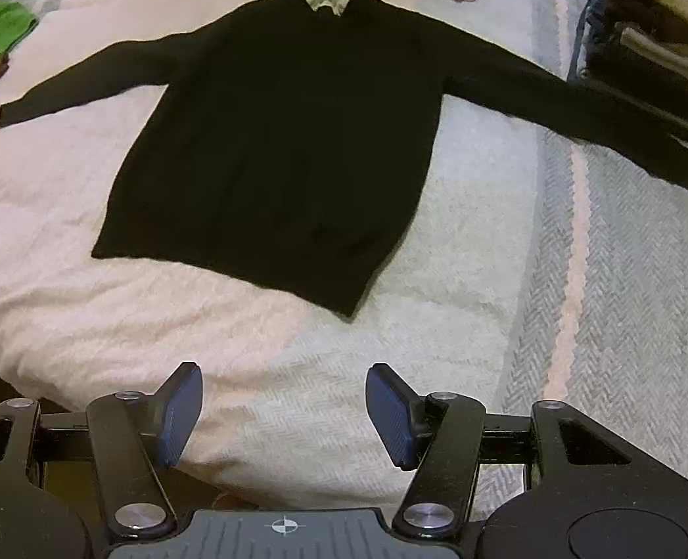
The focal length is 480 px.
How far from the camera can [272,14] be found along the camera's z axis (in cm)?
67.2

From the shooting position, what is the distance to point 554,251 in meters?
0.483

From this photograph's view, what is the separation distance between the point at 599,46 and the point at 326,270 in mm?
513

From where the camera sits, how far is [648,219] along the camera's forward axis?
19.57 inches

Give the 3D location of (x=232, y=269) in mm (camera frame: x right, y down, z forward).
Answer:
(-113, -10, 488)

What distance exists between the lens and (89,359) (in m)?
0.440

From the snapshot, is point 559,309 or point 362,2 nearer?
point 559,309

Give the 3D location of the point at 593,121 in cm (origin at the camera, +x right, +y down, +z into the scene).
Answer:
(34.2, -20.2, 56.9)

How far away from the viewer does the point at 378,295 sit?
0.468 metres

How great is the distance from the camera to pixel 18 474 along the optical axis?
0.058 metres

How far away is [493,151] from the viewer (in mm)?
548

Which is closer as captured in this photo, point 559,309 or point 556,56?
point 559,309

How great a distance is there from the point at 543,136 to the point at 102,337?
563 millimetres

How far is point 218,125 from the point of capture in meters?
0.565

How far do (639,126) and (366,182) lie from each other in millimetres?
406

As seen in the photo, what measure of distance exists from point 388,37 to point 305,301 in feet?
1.405

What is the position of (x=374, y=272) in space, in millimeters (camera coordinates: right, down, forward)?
(30, -6, 482)

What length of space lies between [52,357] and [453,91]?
23.06 inches

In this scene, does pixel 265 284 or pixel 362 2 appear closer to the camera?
pixel 265 284

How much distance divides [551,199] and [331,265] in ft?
0.863

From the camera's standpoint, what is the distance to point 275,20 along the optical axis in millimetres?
665
